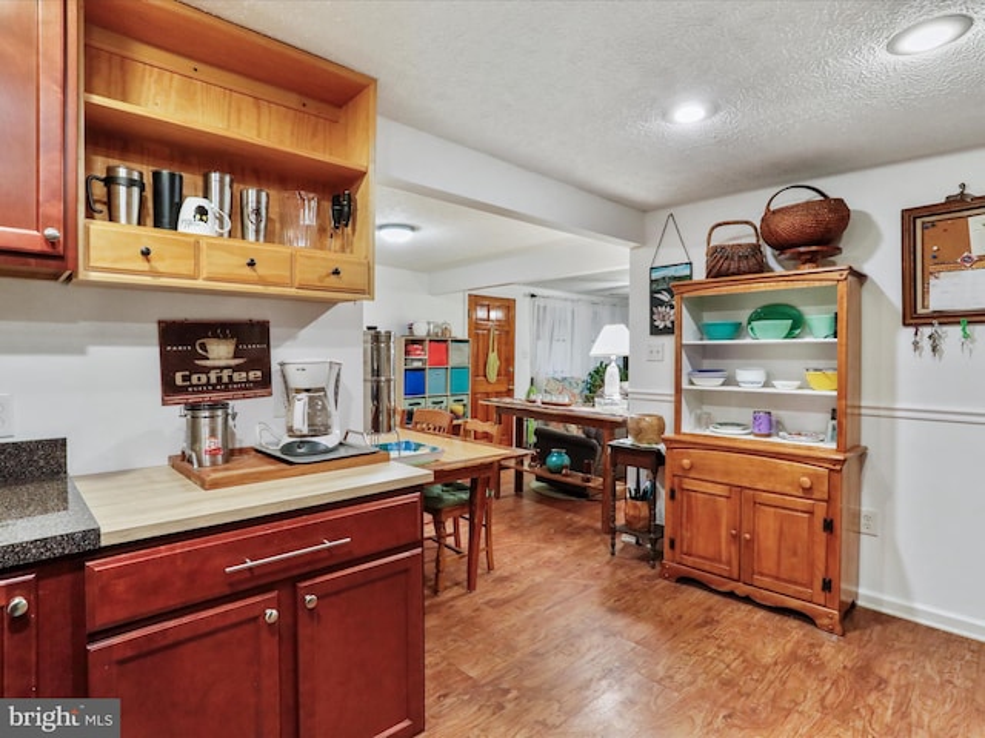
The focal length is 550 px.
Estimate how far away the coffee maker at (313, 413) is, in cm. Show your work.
Opposite edges: (303, 360), (303, 454)
Real span across the line of sight ≈ 32.2 cm
Apparent span = 454 − 360 = 94 px
Distance = focal length × real span / apparent span = 550 × 32.2 / 94 = 188.4 cm
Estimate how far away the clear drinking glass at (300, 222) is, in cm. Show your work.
Opposite edges: (300, 190), (300, 247)
Real span across the line of sight ≈ 19.7 cm
Apparent span = 247 − 190 = 57 px
Distance = focal length × real span / apparent span = 550 × 19.7 / 57 = 190.1 cm
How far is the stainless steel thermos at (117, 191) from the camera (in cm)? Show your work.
Opposite edges: (117, 165), (117, 223)
Real span across the line of sight ≈ 16.2 cm
Apparent span = 223 − 165 = 58 px
Distance = focal length × real span / apparent span = 550 × 16.2 / 58 = 153.6 cm
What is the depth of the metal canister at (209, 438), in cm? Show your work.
Opposite edges: (209, 401), (209, 467)
Real span across the line of sight ≈ 20.0 cm
Apparent span = 467 − 401 = 66 px
Distance = focal length × real span / apparent span = 550 × 20.0 / 66 = 166.7 cm
